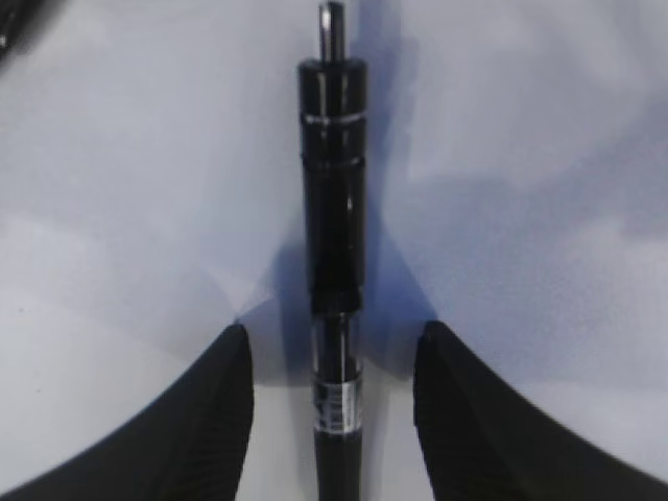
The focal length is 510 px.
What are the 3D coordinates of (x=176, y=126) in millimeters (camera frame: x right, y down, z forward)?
(-30, -20, 98)

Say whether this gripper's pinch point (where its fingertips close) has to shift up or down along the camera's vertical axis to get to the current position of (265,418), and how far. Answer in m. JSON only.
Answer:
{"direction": "down", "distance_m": 0.022}

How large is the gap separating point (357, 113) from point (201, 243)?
46 millimetres

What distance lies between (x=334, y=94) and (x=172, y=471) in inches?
2.32

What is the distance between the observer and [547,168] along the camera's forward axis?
100 millimetres

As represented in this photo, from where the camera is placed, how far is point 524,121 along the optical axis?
0.096m

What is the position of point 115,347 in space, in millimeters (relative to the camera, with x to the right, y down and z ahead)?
(-52, 27, 122)

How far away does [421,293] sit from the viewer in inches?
4.46

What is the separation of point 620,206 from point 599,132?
0.055 feet

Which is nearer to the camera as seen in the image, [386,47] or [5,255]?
[386,47]

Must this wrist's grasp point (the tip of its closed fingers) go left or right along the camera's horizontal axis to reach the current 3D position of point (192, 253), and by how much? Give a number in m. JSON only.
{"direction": "left", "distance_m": 0.030}

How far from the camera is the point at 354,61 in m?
0.084

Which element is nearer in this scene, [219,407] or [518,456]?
[518,456]

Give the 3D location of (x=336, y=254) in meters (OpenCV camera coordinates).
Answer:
(0.000, 0.004, 0.096)

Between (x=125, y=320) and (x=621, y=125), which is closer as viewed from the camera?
(x=621, y=125)

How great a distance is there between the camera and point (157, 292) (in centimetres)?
11.5

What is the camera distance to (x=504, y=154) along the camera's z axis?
0.324ft

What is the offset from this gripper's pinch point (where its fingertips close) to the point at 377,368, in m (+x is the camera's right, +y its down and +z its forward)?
(0.011, 0.008, 0.002)

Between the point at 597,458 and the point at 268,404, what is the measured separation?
81mm

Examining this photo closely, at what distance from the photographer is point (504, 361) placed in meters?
0.121

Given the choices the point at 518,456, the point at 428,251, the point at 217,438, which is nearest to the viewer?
the point at 518,456

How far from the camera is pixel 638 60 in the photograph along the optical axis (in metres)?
0.091

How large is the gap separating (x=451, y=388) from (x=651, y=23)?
72mm

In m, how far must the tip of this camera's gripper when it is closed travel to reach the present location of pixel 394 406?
0.025

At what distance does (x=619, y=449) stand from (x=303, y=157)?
11.3 cm

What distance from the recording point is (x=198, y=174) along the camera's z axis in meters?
0.102

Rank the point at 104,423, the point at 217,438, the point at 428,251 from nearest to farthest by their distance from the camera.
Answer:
the point at 217,438, the point at 428,251, the point at 104,423
